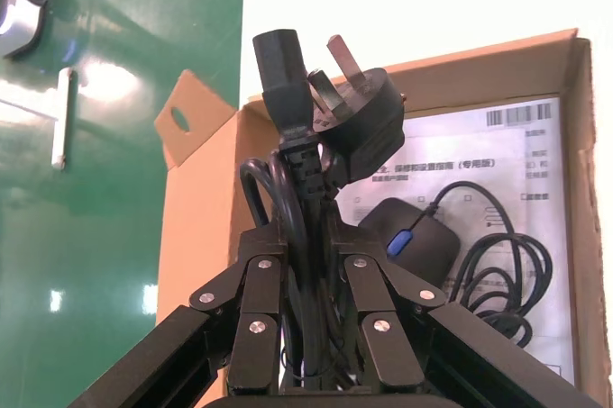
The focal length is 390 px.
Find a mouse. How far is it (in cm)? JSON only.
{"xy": [420, 242], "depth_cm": 23.1}
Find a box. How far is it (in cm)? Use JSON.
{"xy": [532, 68], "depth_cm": 19.4}
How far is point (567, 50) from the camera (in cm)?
17.7
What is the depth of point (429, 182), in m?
0.243
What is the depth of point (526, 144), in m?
0.218
